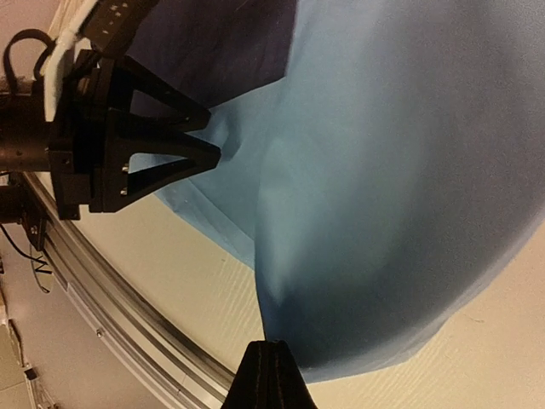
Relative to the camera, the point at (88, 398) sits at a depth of 0.350 meters.
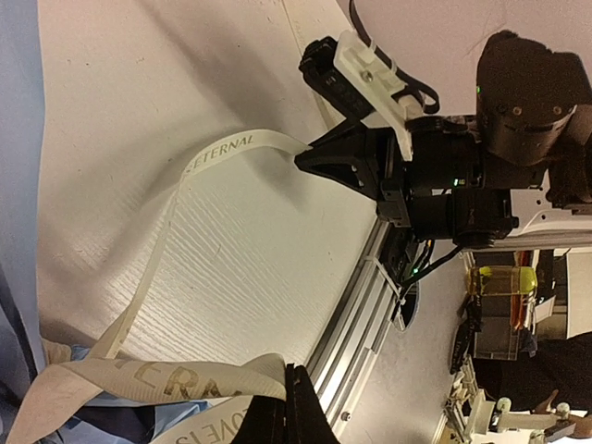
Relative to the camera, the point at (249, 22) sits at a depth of 0.263 meters.
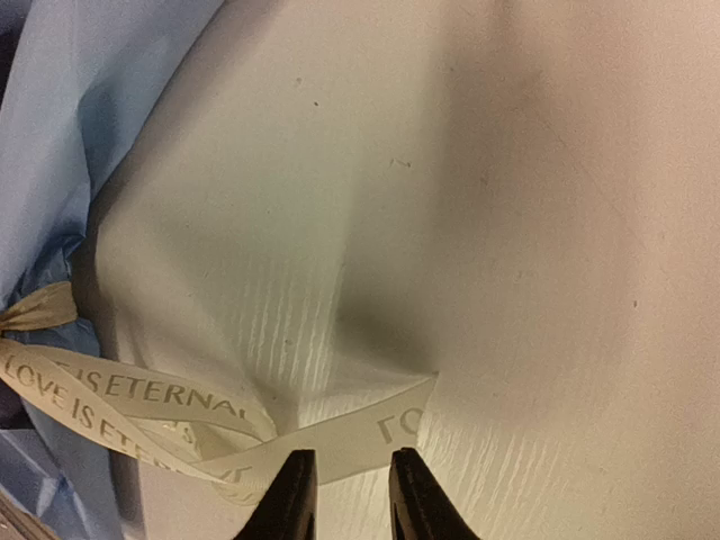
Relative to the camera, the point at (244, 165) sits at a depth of 0.145 meters.
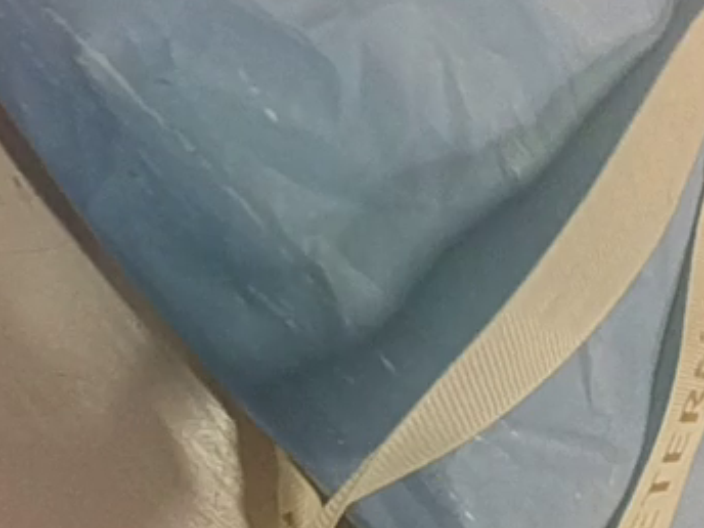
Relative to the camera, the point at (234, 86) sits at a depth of 0.071 meters.
